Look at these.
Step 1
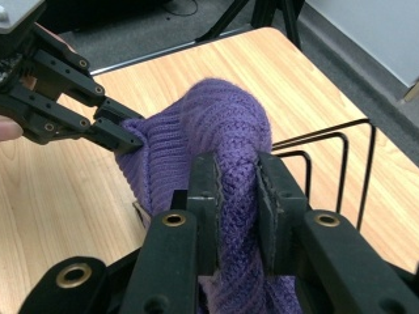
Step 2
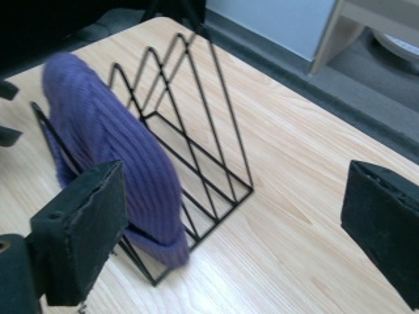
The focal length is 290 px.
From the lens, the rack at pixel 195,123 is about forty-two centimetres away.
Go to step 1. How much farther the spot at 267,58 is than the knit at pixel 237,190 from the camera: thirty-eight centimetres.
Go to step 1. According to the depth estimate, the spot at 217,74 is forty-five centimetres from the camera.
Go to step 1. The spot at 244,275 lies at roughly nine centimetres from the camera.
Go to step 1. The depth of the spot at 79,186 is thirty-three centimetres.
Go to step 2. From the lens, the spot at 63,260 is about six centimetres away.
